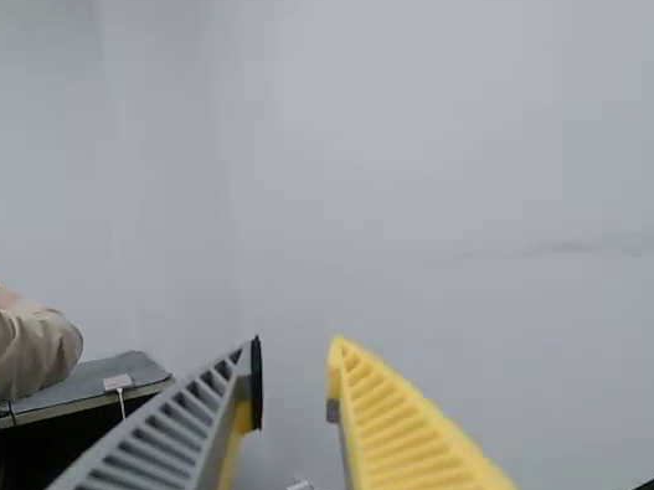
From where the picture was taken, the spot at pixel <180, 73> is about 1.41 m away.
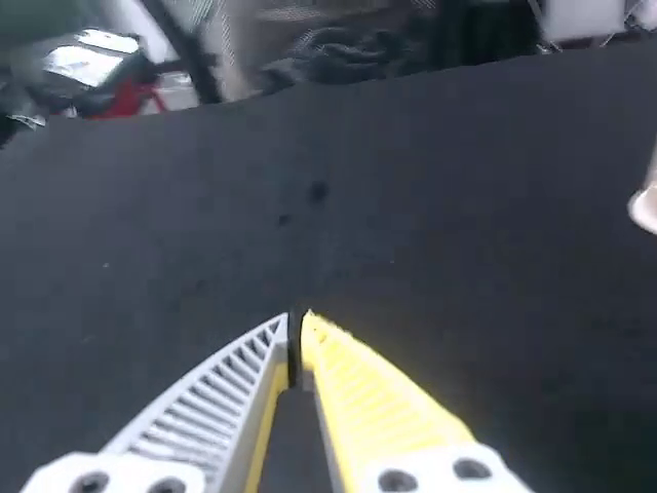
From where the picture was taken, the spot at pixel <122, 272> is about 0.35 m away.
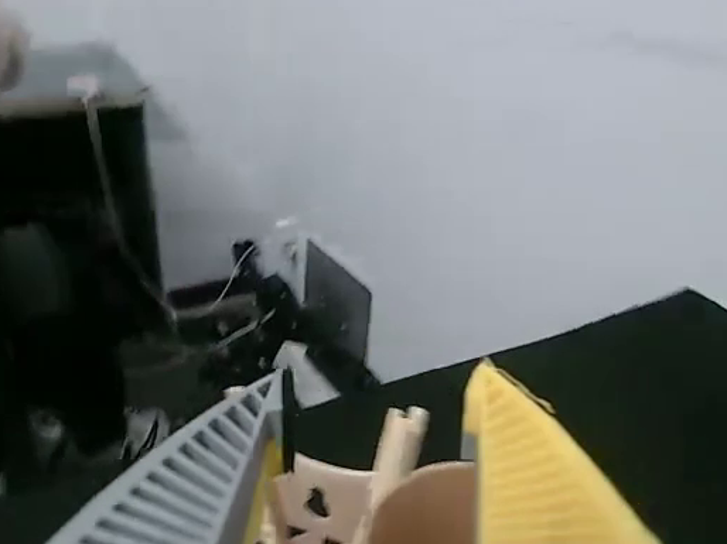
From where the picture was taken, the spot at pixel <422, 27> is about 0.93 m away.
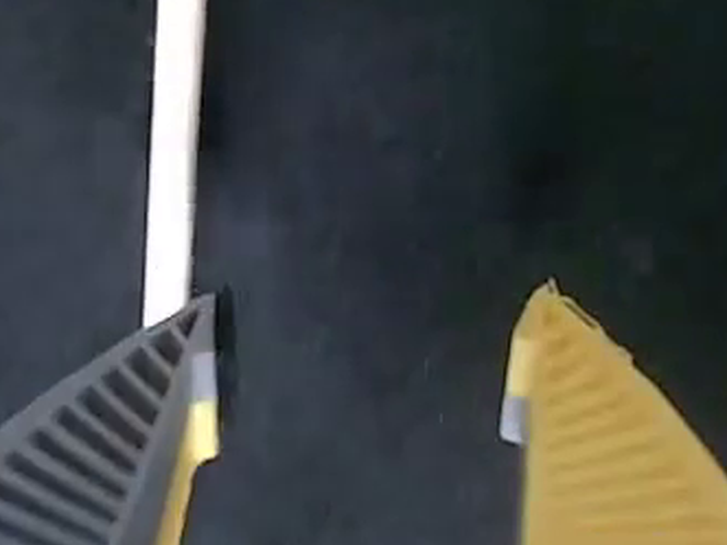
From where the picture was taken, the spot at pixel <139, 263> is about 0.14 m away.
